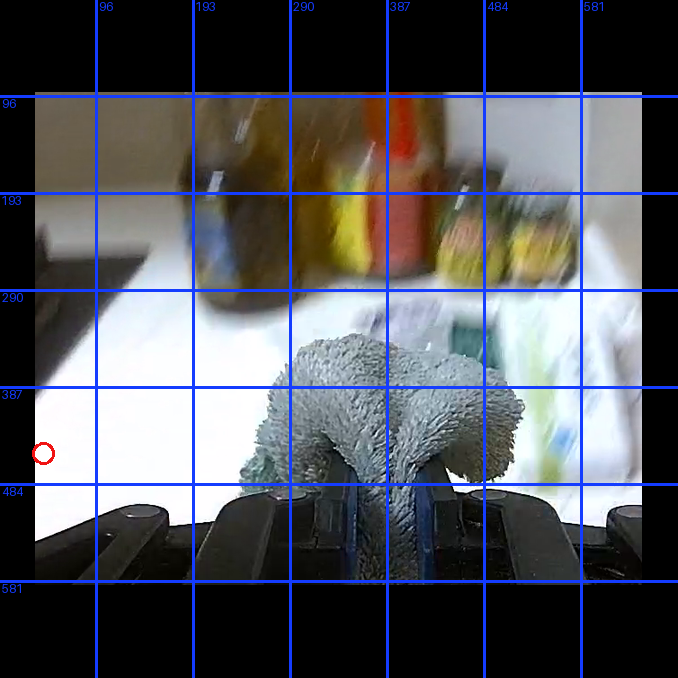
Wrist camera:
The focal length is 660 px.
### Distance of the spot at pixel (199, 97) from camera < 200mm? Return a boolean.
False

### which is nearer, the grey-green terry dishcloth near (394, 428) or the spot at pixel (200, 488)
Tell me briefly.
The grey-green terry dishcloth near (394, 428) is the nearer one.

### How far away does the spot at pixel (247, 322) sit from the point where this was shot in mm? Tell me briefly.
Roughly 641mm.

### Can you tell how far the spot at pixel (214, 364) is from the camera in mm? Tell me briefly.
About 587mm from the camera.

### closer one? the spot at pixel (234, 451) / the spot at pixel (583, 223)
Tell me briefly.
Going with the spot at pixel (234, 451).

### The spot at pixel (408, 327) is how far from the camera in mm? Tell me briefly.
That's 547mm.

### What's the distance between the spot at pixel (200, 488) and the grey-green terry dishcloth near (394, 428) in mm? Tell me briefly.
It comes to 340mm.

